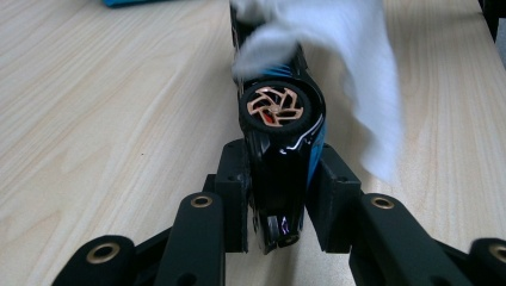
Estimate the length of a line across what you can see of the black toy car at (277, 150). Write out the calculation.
Physical size ≈ 2.3 cm
Edges: (248, 154), (323, 144)
Size in pixels = √((323 - 248)² + (154 - 144)²) = 76 px
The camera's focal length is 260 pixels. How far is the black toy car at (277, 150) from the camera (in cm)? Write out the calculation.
Distance from the camera = focal length × physical size / size in pixels = 260 × 2.3 / 76 = 7.9 cm
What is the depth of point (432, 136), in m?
0.153
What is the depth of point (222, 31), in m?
0.216
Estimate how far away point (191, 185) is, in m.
0.135
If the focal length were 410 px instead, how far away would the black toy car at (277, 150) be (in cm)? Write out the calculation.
Distance from the camera = focal length × physical size / size in pixels = 410 × 2.3 / 76 = 12.4 cm
